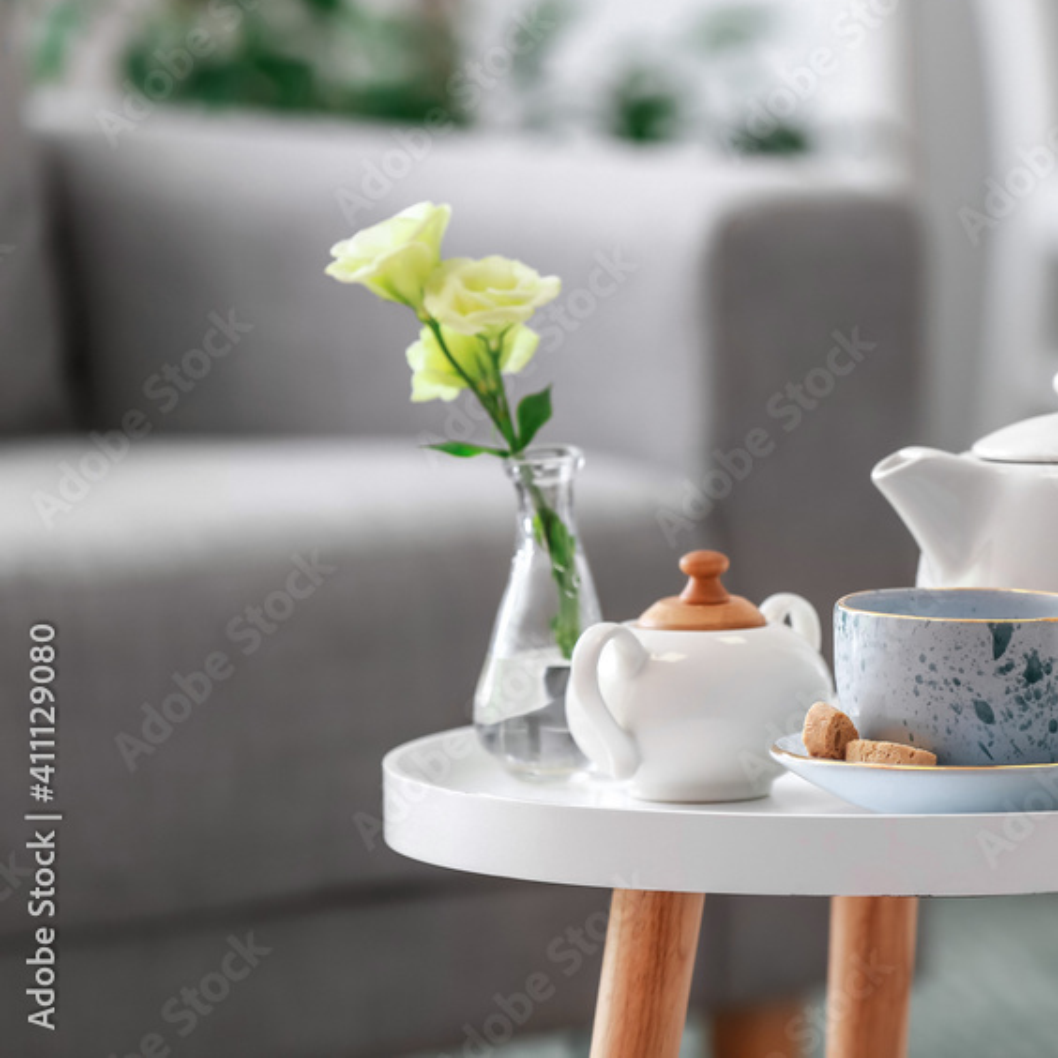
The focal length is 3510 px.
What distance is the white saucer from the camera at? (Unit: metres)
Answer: 1.30 m
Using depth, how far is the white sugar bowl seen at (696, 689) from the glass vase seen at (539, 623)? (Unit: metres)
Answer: 0.14 m
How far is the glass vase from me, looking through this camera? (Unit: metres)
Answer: 1.48 m
